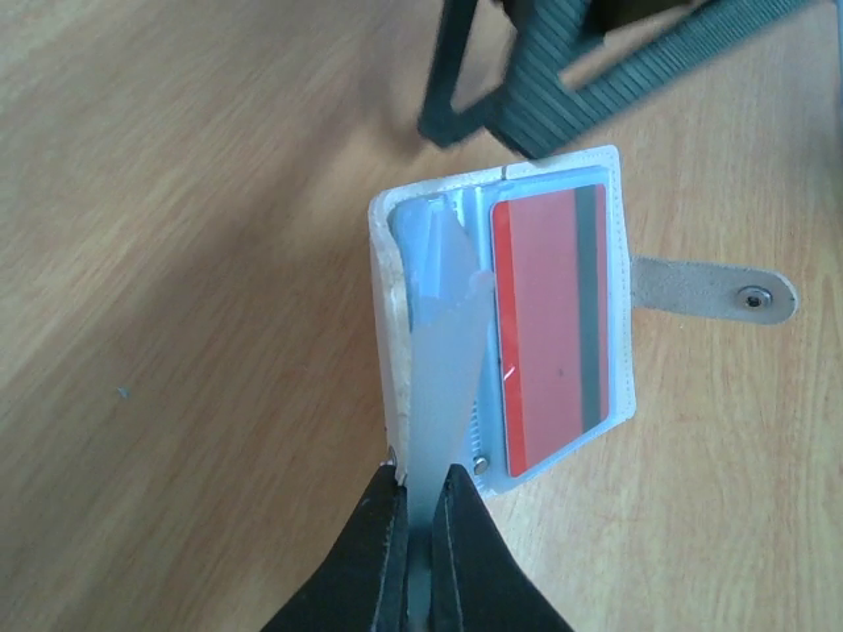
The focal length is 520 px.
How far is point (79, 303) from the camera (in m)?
0.15
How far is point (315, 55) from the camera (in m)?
0.21
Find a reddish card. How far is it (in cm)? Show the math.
Position in the image: (548, 237)
Endpoints: (548, 194), (558, 449)
Apparent span = √((558 − 548)² + (449 − 194)²) = 255 px
Actual span ≈ 7.9 cm
Depth = focal length × actual span ÷ apparent span = 520 × 7.9 ÷ 255 = 16.1 cm
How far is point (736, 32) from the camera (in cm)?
9.9
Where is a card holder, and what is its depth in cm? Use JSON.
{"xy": [507, 282], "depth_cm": 14.2}
